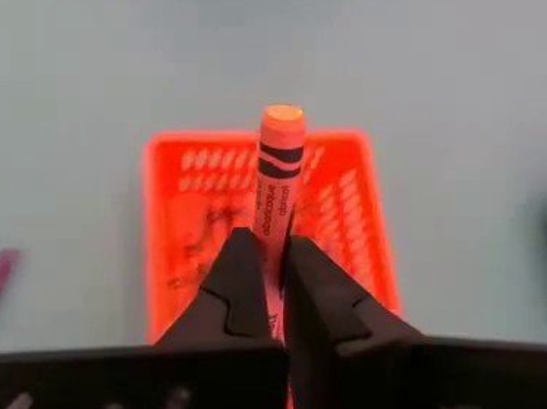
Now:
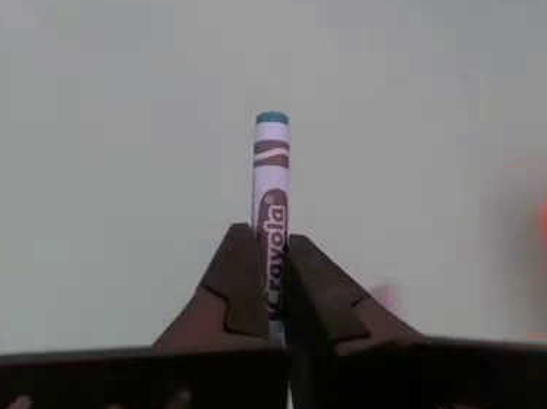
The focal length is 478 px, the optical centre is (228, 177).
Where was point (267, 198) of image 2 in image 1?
moved
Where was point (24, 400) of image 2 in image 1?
on the gripper
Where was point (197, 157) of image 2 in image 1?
out of view
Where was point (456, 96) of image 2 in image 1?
[141, 97]
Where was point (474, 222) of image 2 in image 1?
[120, 201]
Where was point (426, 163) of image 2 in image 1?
[97, 149]
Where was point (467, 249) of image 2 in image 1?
[107, 222]
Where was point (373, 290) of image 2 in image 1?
[22, 248]
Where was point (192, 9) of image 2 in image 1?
out of view
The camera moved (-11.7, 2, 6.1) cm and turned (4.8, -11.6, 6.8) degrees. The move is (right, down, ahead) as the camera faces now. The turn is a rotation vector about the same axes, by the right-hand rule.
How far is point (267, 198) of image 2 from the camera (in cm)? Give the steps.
Match in image 1: it moved, so can't triangulate
Depth by eye ≈ 9.8 cm
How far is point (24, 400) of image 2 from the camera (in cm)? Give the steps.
Match in image 1: it moves with the camera, so can't triangulate
Depth by eye ≈ 3.6 cm
